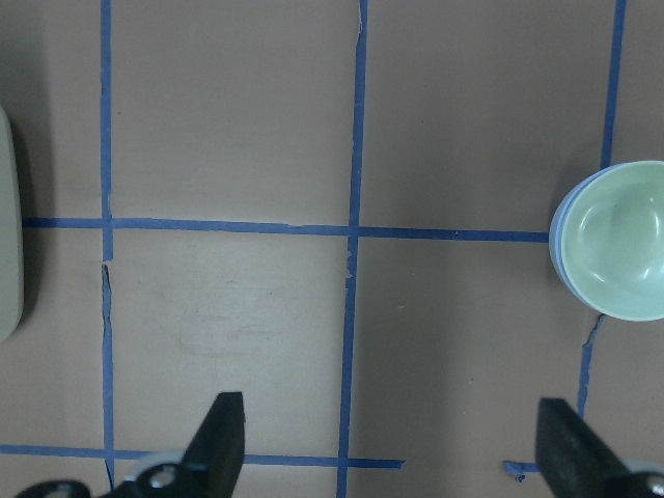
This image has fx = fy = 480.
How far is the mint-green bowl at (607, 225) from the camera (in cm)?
42.3
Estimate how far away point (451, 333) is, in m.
0.48
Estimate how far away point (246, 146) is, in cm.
46.4
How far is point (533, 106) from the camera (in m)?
0.46
